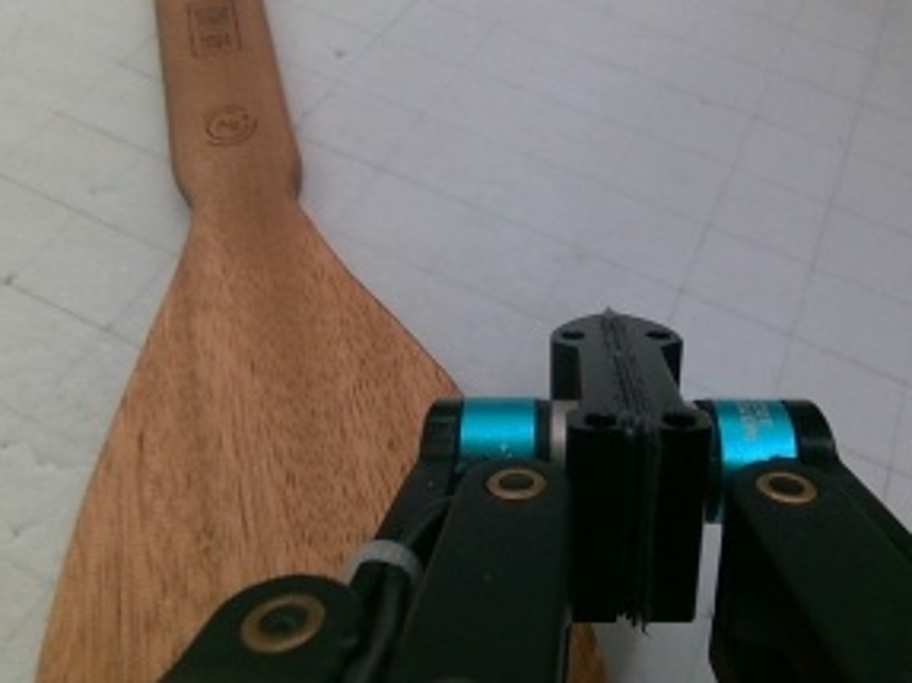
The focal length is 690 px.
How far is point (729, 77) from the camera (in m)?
0.179
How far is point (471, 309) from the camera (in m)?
0.136
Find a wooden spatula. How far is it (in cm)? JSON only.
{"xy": [258, 449], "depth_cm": 11.1}
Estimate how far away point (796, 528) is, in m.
0.061
